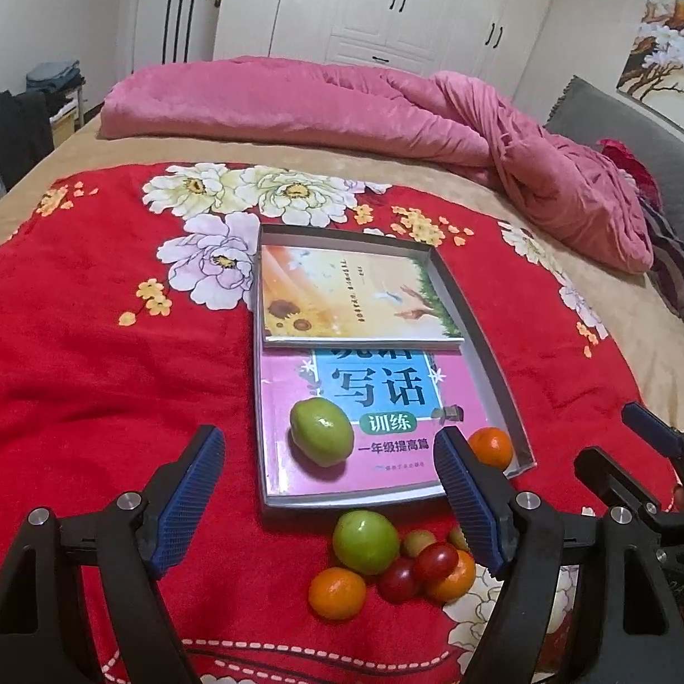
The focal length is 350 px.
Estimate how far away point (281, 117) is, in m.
0.582
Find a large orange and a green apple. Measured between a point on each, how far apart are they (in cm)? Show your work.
Large orange: pixel (490, 442), depth ≈ 24.4 cm
Green apple: pixel (322, 432), depth ≈ 22.3 cm
Gap across the image ≈ 13.3 cm
Depth gap = 24.4 − 22.3 = 2.1 cm
Distance = √(gap across the image² + depth gap²) = √(13.3² + 2.1²) = 13.5 cm
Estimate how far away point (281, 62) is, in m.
0.917
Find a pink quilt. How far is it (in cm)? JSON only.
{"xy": [216, 94], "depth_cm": 55.7}
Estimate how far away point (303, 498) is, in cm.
22.0
